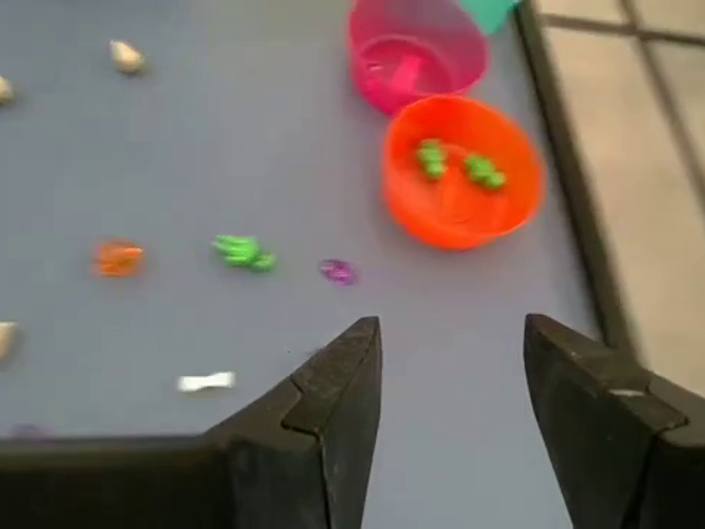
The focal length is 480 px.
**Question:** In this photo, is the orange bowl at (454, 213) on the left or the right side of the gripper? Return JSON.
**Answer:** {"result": "right"}

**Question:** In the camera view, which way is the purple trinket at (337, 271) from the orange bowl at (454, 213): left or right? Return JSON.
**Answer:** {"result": "left"}

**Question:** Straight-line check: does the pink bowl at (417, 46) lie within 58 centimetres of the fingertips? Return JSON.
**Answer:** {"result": true}

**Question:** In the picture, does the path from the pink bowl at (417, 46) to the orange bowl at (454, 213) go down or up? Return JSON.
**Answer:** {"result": "down"}

